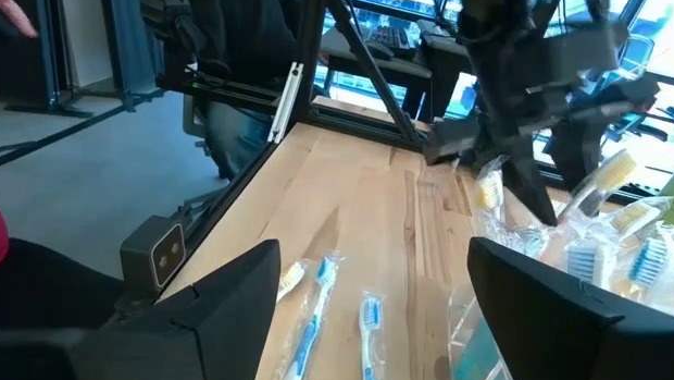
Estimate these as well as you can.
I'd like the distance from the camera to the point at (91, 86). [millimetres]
around 2470 millimetres
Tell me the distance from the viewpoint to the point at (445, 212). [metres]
around 0.500 metres
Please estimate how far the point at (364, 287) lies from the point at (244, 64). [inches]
around 22.3 inches
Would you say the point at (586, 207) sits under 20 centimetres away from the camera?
no
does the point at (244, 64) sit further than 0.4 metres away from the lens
yes
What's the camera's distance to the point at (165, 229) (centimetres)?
around 29.5 centimetres
